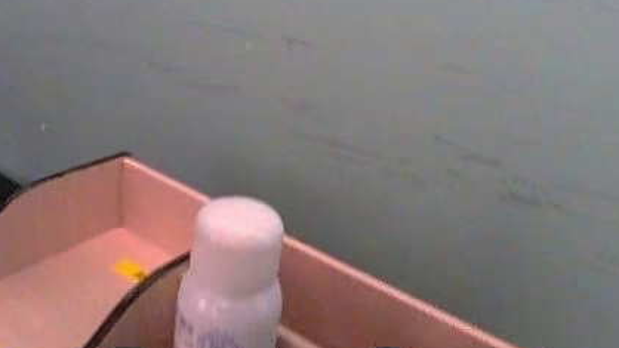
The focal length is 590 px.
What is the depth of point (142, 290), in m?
0.284
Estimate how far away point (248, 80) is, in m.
0.412
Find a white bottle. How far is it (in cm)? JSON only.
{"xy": [228, 298], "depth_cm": 22.6}
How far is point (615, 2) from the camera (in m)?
0.269
